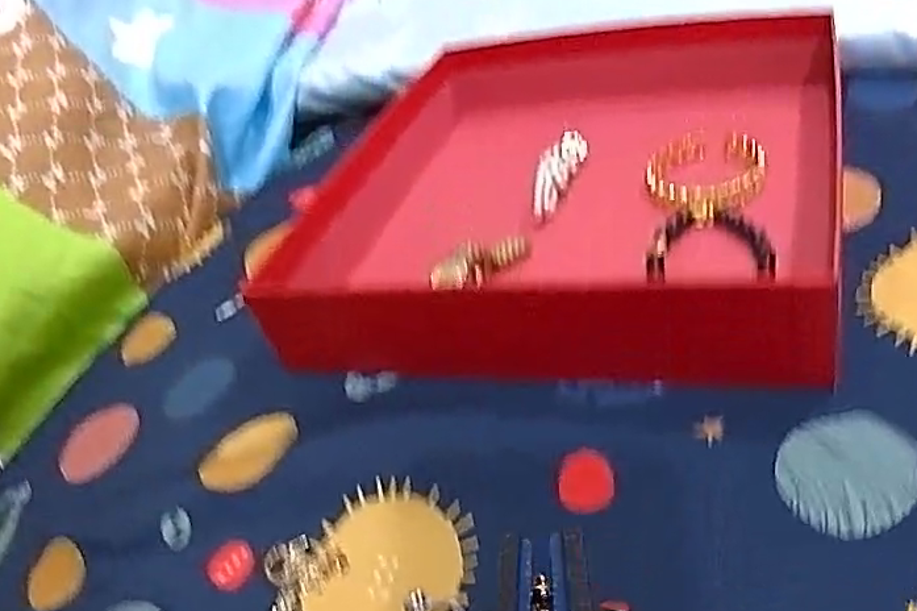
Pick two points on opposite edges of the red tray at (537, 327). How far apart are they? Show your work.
True size ~ 25.3 cm
Edges: (307, 199), (841, 199)
Size in pixels = 841 - 307 = 534 px
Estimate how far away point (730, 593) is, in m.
0.232
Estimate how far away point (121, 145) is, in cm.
50.9
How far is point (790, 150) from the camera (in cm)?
39.2
